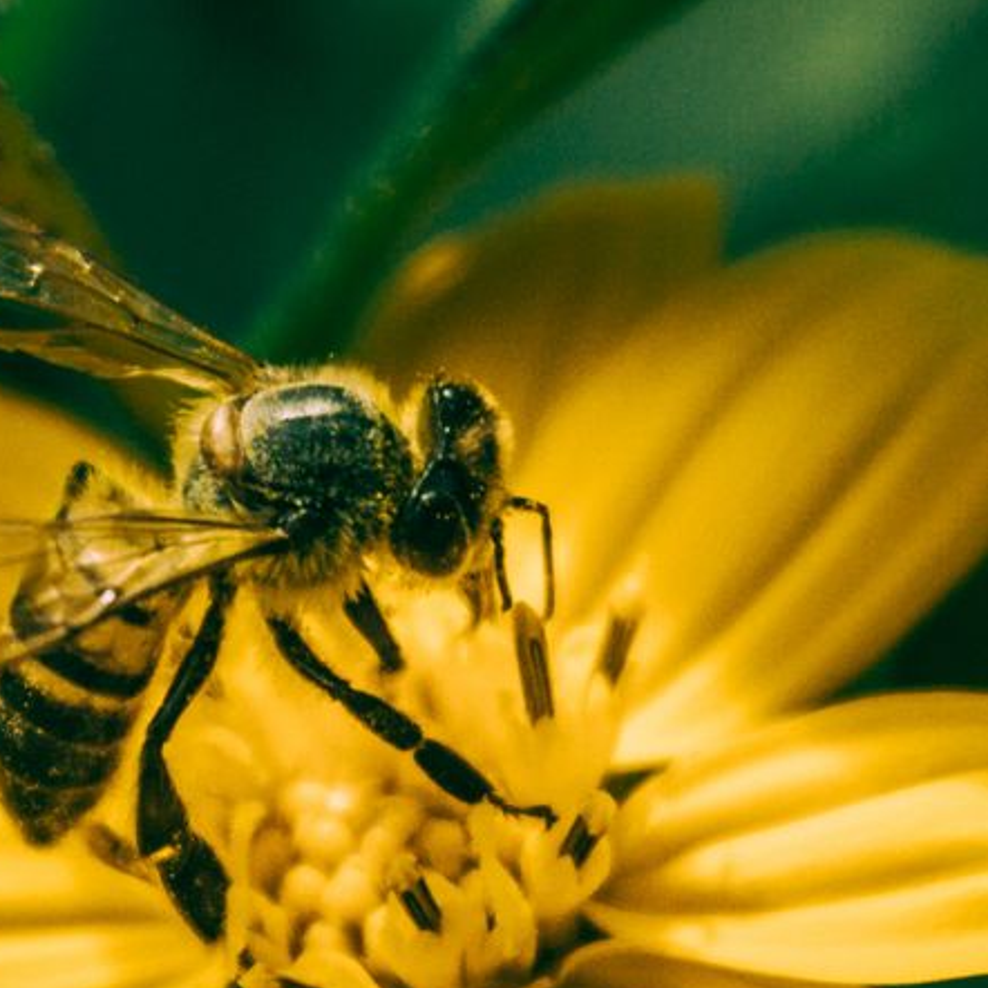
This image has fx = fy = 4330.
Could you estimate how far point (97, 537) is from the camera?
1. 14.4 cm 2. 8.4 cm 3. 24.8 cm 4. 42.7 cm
2
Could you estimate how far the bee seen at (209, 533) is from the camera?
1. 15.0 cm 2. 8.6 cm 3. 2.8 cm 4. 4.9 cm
2
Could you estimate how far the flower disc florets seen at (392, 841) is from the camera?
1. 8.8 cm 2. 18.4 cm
1
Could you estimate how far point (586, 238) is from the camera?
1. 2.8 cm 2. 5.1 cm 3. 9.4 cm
3
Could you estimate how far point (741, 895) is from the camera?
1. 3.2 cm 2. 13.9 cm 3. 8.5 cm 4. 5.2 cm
3
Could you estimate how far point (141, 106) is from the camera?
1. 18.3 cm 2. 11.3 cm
2
